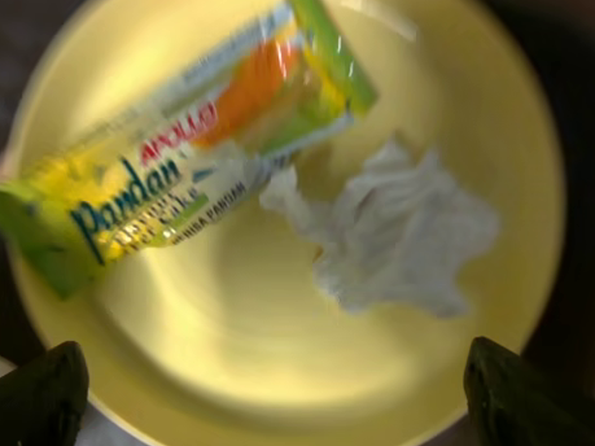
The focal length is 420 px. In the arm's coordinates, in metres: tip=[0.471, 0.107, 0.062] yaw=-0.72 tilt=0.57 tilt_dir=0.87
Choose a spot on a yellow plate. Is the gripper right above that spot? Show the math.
Yellow plate: pixel (240, 374)
Where the gripper would land: (269, 343)
Error right in the picture ≈ -0.011 m
Error up in the picture ≈ -0.012 m
Picture right, in the arm's axes = (cos(yaw), sin(yaw)) = (cos(-0.72), sin(-0.72)) = (0.752, -0.659)
Picture up, in the arm's axes = (-sin(yaw), cos(yaw)) = (0.659, 0.752)
Move = error right × picture right + error up × picture up = -0.011 × (0.752, -0.659) + (-0.012) × (0.659, 0.752) = (-0.016, -0.002) m
New position = tip + move = (0.471, 0.107) + (-0.016, -0.002) = (0.455, 0.105) m
Length of the move = √((-0.016)² + (-0.002)²) = 0.016 m
Lined up (within 0.02 m)? 0.016 < 0.02, so yes
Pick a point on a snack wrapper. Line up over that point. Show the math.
Snack wrapper: pixel (128, 192)
Where the gripper would land: (269, 343)
Error right in the picture ≈ -0.049 m
Error up in the picture ≈ 0.051 m
Picture right, in the arm's axes = (cos(yaw), sin(yaw)) = (cos(-0.72), sin(-0.72)) = (0.752, -0.659)
Picture up, in the arm's axes = (-sin(yaw), cos(yaw)) = (0.659, 0.752)
Move = error right × picture right + error up × picture up = -0.049 × (0.752, -0.659) + 0.051 × (0.659, 0.752) = (-0.003, 0.071) m
New position = tip + move = (0.471, 0.107) + (-0.003, 0.071) = (0.468, 0.178) m
Length of the move = √((-0.003)² + 0.071²) = 0.071 m
Lined up before moving (within 0.02 m)? 0.071 ≥ 0.02, so no
